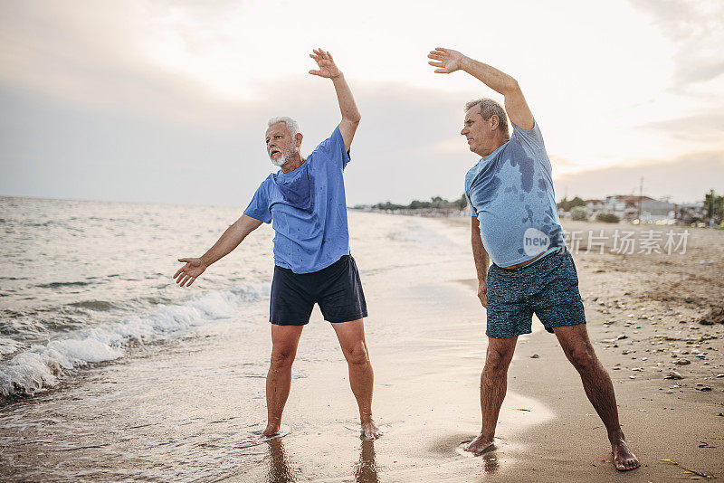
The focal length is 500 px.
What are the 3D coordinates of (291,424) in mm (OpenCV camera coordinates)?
(-509, 1329, 3650)

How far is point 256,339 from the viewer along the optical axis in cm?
671

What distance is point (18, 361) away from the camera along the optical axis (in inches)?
209

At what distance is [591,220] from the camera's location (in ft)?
201

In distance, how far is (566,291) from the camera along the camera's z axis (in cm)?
275

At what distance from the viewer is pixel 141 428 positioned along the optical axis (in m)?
3.71

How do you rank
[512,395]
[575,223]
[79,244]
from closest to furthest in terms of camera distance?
[512,395] < [79,244] < [575,223]

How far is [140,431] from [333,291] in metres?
1.78

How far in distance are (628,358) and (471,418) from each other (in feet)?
7.08

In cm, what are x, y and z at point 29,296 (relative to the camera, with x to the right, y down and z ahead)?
(-709, 117, 1073)

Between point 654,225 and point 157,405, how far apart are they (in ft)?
144

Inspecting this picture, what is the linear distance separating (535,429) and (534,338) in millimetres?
2754

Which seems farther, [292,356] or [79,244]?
[79,244]

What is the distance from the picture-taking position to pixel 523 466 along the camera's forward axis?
110 inches

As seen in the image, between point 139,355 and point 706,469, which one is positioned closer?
point 706,469

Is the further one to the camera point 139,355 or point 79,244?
point 79,244

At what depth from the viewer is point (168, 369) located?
5.45m

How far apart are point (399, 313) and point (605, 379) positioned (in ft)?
18.0

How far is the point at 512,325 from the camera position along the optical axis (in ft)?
9.61

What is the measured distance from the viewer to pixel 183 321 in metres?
8.50

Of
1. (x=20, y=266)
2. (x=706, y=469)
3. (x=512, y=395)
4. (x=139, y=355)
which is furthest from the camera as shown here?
(x=20, y=266)

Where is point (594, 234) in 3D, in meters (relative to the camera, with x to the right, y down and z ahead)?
(13.08, -0.38, 28.36)

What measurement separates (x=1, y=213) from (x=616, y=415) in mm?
52940
